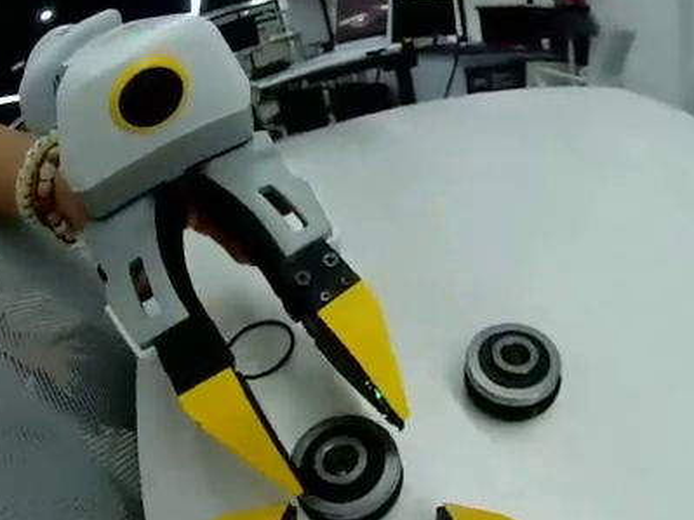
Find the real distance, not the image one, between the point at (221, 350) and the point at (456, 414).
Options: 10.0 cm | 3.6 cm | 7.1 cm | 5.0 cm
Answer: 10.0 cm
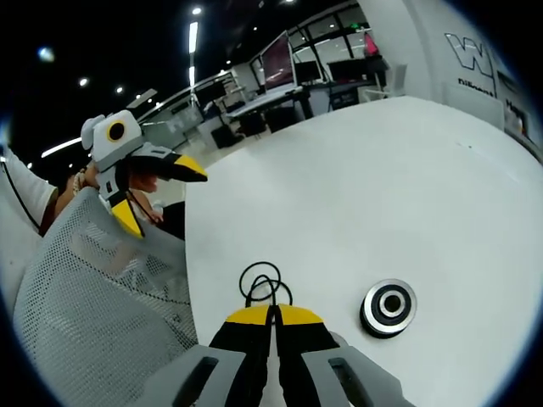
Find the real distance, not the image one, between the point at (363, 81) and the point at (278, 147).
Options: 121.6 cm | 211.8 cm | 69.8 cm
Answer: 211.8 cm
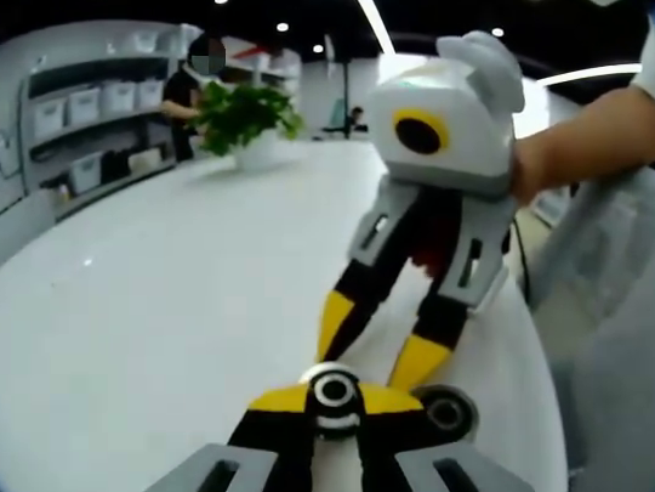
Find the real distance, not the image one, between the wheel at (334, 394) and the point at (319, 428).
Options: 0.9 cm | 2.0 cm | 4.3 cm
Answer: 2.0 cm
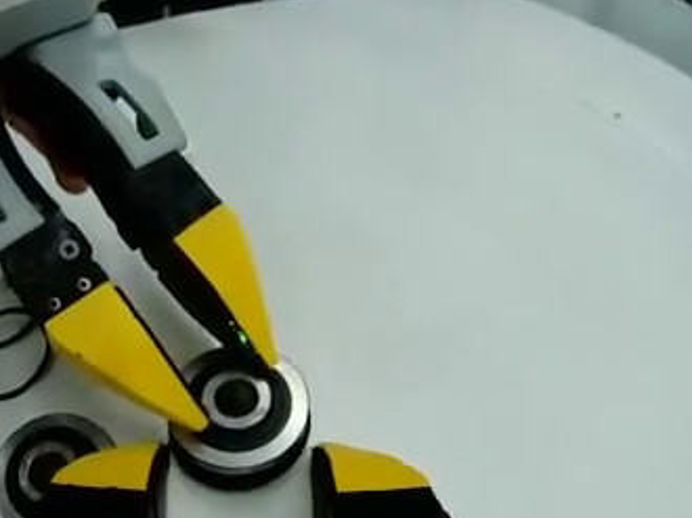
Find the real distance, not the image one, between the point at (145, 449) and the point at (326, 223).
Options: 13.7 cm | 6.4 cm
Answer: 13.7 cm
